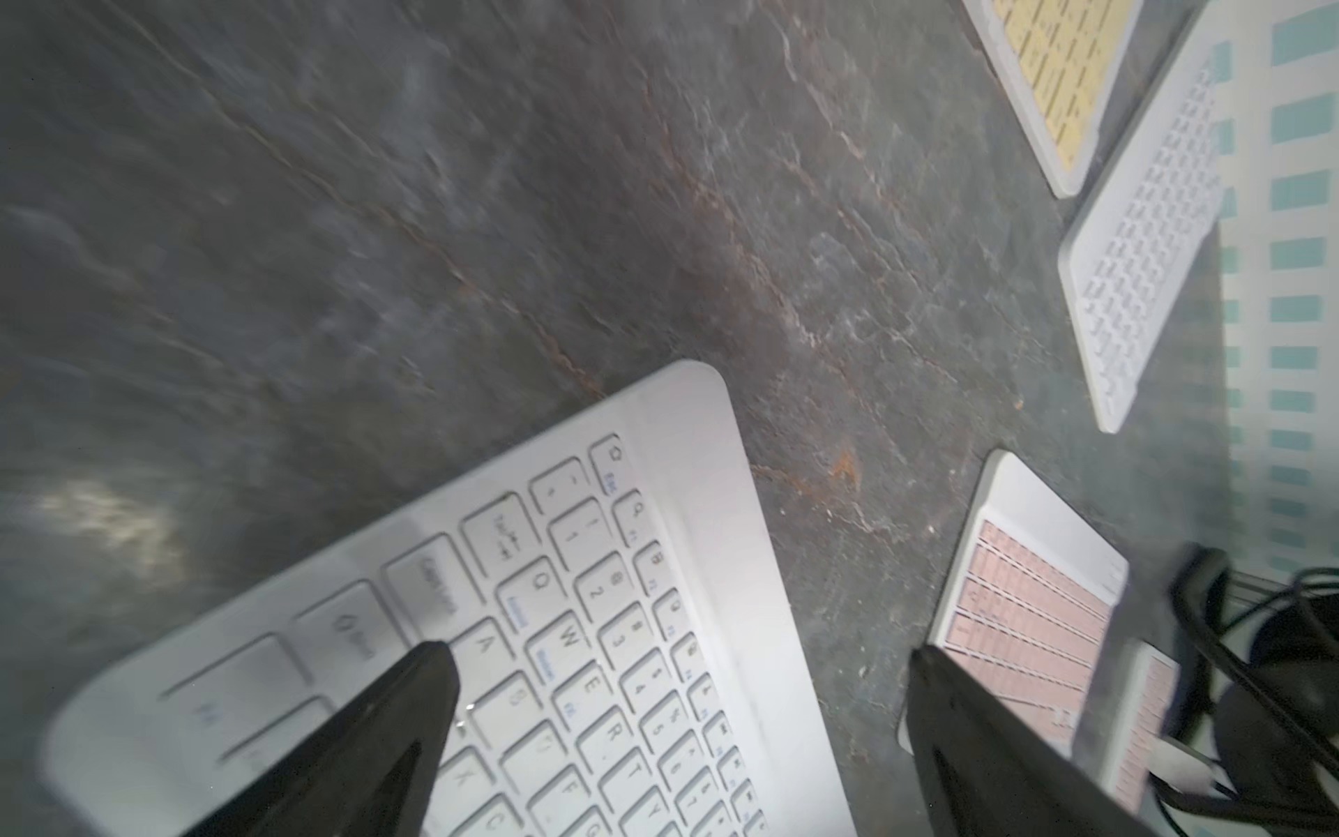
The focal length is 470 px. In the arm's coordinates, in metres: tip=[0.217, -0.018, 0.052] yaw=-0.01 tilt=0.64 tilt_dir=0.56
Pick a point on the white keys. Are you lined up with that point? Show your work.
White keys: at (602, 588)
Spot straight below the gripper: (595, 582)
Gap right in the picture ≈ 0.002 m
Gap up in the picture ≈ -0.002 m
Picture right, in the arm's axes = (cos(yaw), sin(yaw)) = (cos(-0.01), sin(-0.01)) = (1.000, -0.010)
Picture up, in the arm's axes = (-sin(yaw), cos(yaw)) = (0.010, 1.000)
Move = gap right × picture right + gap up × picture up = 0.002 × (1.000, -0.010) + (-0.002) × (0.010, 1.000) = (0.002, -0.002) m
Target = tip + move = (0.217, -0.018) + (0.002, -0.002) = (0.219, -0.020) m
Distance to move = √(0.002² + (-0.002)²) = 0.003 m
Lined up (within 0.02 m)? 0.003 < 0.02, so yes
